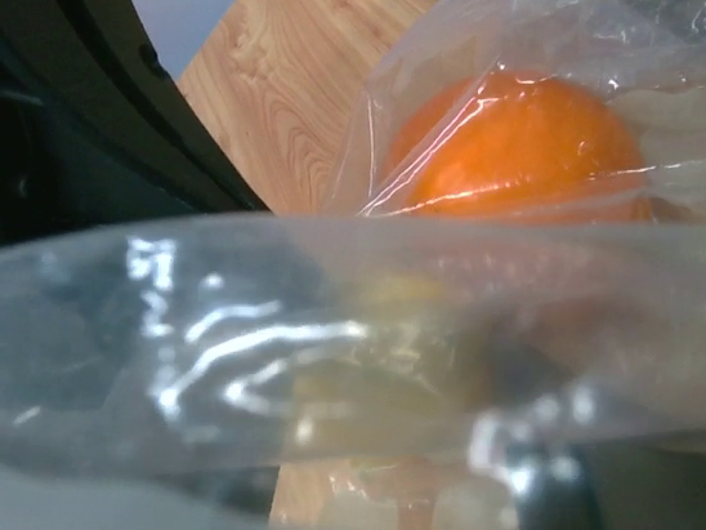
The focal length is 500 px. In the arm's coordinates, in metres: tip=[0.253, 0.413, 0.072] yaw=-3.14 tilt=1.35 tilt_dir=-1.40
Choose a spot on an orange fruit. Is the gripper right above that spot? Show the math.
Orange fruit: at (496, 142)
Going straight down, the gripper lands at: (479, 380)
Error right in the image ≈ 0.046 m
Error up in the image ≈ 0.045 m
Image right, in the arm's axes = (cos(yaw), sin(yaw)) = (cos(-3.14), sin(-3.14)) = (-1.000, -0.002)
Image up, in the arm's axes = (-sin(yaw), cos(yaw)) = (0.002, -1.000)
Move = error right · image right + error up · image up = 0.046 · (-1.000, -0.002) + 0.045 · (0.002, -1.000) = (-0.046, -0.045) m
Goal = tip + move = (0.253, 0.413) + (-0.046, -0.045) = (0.207, 0.368) m
Length of the move = √((-0.046)² + (-0.045)²) = 0.064 m
Lined up (within 0.02 m)? 0.064 ≥ 0.02, so no
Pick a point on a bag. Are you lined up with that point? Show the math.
Bag: at (665, 119)
Going straight down, the gripper lands at: (479, 380)
Error right in the image ≈ 0.083 m
Error up in the image ≈ 0.079 m
Image right, in the arm's axes = (cos(yaw), sin(yaw)) = (cos(-3.14), sin(-3.14)) = (-1.000, -0.002)
Image up, in the arm's axes = (-sin(yaw), cos(yaw)) = (0.002, -1.000)
Move = error right · image right + error up · image up = 0.083 · (-1.000, -0.002) + 0.079 · (0.002, -1.000) = (-0.083, -0.079) m
Goal = tip + move = (0.253, 0.413) + (-0.083, -0.079) = (0.170, 0.334) m
Length of the move = √((-0.083)² + (-0.079)²) = 0.115 m
Lined up (within 0.02 m)? 0.115 ≥ 0.02, so no
